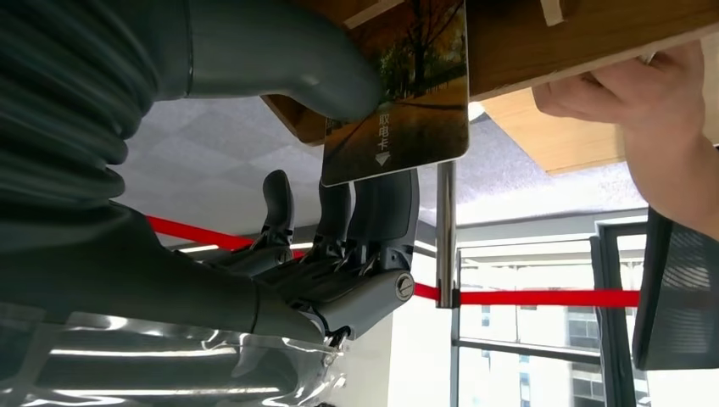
> From where this photo was taken, how far away is the spot at pixel (688, 157)?
approx. 29 cm
> How much is the distance from the spot at pixel (705, 158) to the spot at pixel (677, 128)?
approx. 8 cm
> The spot at pixel (688, 157) from the spot at pixel (561, 100), distance?
approx. 15 cm
> Quick one: depth of the spot at pixel (677, 128)?
approx. 25 cm
> How far is the spot at pixel (633, 92) from where the picture was taken?
approx. 22 cm
